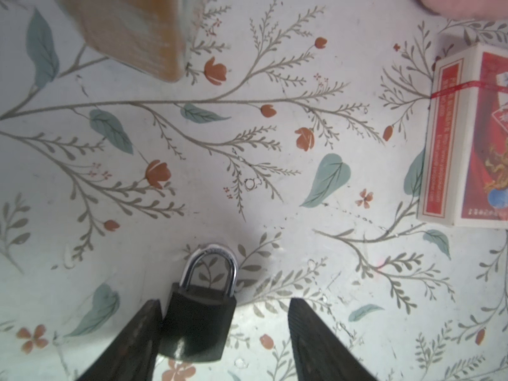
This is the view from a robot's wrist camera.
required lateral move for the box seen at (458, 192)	Right.
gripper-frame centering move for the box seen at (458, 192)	Right: 12.4 centimeters, then up: 3.6 centimeters.
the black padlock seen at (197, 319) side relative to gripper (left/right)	Left.
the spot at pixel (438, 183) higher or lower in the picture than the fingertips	Higher.
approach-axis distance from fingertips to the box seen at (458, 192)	3.6 centimeters.
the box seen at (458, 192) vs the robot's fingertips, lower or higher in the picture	Higher.
